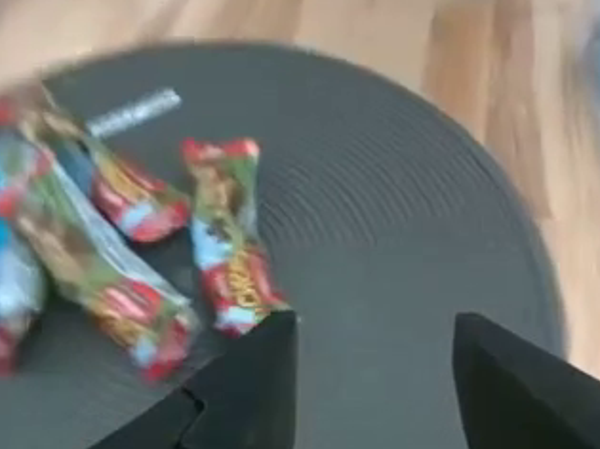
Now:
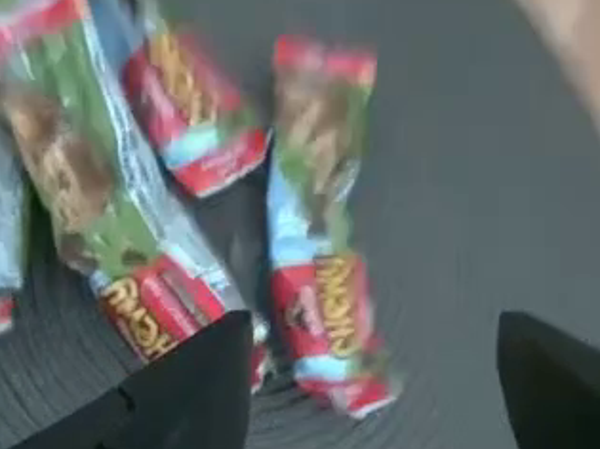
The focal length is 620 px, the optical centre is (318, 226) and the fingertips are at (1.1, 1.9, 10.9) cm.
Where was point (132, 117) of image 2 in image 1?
[96, 210]
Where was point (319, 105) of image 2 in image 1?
[212, 173]
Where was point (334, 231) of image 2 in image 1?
[235, 238]
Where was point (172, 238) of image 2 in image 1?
[131, 270]
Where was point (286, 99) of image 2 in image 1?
[195, 176]
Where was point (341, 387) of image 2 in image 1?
[251, 326]
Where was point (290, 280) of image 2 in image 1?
[207, 272]
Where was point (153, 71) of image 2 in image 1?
[104, 183]
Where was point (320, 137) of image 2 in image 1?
[215, 188]
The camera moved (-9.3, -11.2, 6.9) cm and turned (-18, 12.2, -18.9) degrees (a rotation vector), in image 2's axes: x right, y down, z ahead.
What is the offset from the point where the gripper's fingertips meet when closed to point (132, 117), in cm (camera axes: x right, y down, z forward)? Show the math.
Match in image 1: (96, 210)
Lens distortion: small
Corrected for the turn = (96, 210) rotated by (18, -12.2, 18.9) degrees = (-37, -117)
Parallax in y = -117 - 117 = -234 px
Pixels from centre = -117 - 226 = -343 px
Depth = (focal length * move down - pixels from centre * move ahead) / parallax = (620 * (-11.2) - (-343) * 6.9) / (-234) = (-6944 - (-2366.7)) / (-234) = -4577.3 / (-234) = 19.6 cm
Right of the camera = (x - centre x) * depth / focal length = (132 - 318) * 19.6 / 620 = -5.9 cm
Down from the camera = (y - centre y) * depth / focal length = (117 - 226) * 19.6 / 620 = -3.4 cm
From the fingertips = (right, down, depth) - fingertips = (-5.9, -3.4, 19.6) - (1.1, 1.9, 10.9) = (-7.0, -5.3, 8.7) cm
Is that point where the fingertips would close? no
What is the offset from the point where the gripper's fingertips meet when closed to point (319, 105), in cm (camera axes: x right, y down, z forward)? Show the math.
Match in image 1: (212, 173)
Lens distortion: small
Corrected for the turn = (212, 173) rotated by (18, -12.2, 18.9) degrees = (116, -105)
Parallax in y = -105 - 105 = -210 px
Pixels from centre = -105 - 226 = -331 px
Depth = (focal length * move down - pixels from centre * move ahead) / parallax = (620 * (-11.2) - (-331) * 6.9) / (-210) = (-6944 - (-2283.9)) / (-210) = -4660.1 / (-210) = 22.2 cm
Right of the camera = (x - centre x) * depth / focal length = (319 - 318) * 22.2 / 620 = 0.0 cm
Down from the camera = (y - centre y) * depth / focal length = (105 - 226) * 22.2 / 620 = -4.3 cm
From the fingertips = (right, down, depth) - fingertips = (0.0, -4.3, 22.2) - (1.1, 1.9, 10.9) = (-1.1, -6.2, 11.3) cm
Is that point where the fingertips would close? no
